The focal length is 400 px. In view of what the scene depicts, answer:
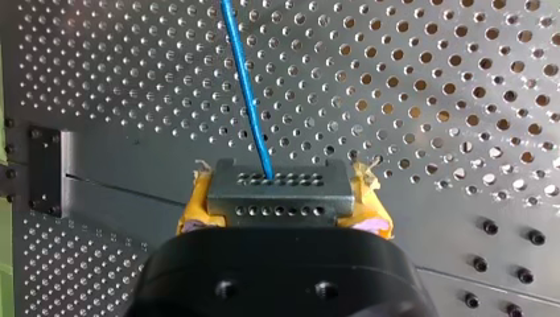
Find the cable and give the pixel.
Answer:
[245,85]

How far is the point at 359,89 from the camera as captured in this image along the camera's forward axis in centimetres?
31.5

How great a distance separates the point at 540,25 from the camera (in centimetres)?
27.3

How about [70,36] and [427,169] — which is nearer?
[427,169]

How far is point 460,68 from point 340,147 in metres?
0.106

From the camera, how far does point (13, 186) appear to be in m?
0.477

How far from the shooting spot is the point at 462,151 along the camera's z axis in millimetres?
302

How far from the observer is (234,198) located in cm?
11.9

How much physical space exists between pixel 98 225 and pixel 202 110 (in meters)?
0.188

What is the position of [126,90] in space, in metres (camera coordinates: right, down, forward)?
(-0.156, -0.079, 0.399)

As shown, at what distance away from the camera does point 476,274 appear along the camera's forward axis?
1.016 ft

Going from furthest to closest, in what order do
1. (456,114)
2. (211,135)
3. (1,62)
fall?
(1,62) > (211,135) > (456,114)

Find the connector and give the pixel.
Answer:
(278, 189)

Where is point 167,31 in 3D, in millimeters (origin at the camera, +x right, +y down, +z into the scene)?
(-108, -131, 377)

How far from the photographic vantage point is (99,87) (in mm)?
410

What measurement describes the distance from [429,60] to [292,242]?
258mm

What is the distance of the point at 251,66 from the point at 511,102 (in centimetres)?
20.6

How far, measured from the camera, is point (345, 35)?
31.3cm

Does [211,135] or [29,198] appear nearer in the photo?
[211,135]
